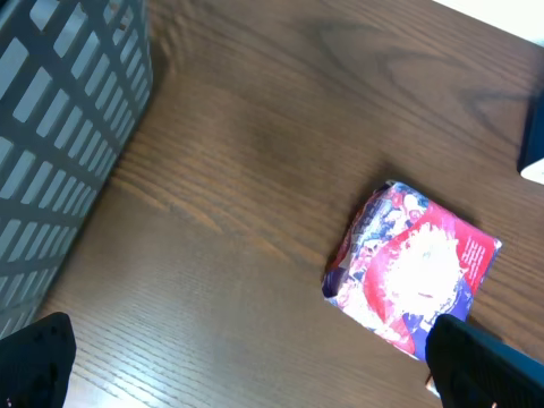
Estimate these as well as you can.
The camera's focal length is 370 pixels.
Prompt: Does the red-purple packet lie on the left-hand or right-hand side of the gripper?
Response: right

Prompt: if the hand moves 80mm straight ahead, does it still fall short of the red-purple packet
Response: yep

